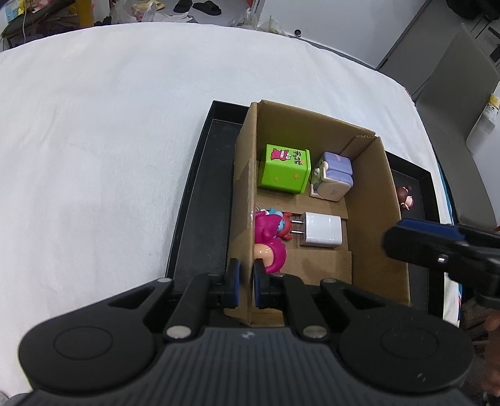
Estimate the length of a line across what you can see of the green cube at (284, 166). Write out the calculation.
True span ≈ 4.7 cm
Endpoints: (281, 190), (288, 148)
Apparent span = sqrt((288 - 281)^2 + (190 - 148)^2) = 43 px
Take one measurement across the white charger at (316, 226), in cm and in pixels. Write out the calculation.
True span ≈ 3.8 cm
Endpoints: (315, 246), (318, 213)
Apparent span = sqrt((318 - 315)^2 + (246 - 213)^2) = 33 px
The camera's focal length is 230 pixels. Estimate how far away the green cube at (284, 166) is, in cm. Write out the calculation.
Depth = focal length * true span / apparent span = 230 * 4.7 / 43 = 25.1 cm
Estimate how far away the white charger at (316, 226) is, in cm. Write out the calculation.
Depth = focal length * true span / apparent span = 230 * 3.8 / 33 = 26.5 cm
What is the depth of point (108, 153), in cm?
26.0
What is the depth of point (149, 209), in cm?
24.7
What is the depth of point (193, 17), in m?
1.125
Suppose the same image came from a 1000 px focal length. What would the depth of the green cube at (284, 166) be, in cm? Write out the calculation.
Depth = focal length * true span / apparent span = 1000 * 4.7 / 43 = 109.3 cm
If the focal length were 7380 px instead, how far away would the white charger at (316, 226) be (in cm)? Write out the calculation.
Depth = focal length * true span / apparent span = 7380 * 3.8 / 33 = 849.8 cm
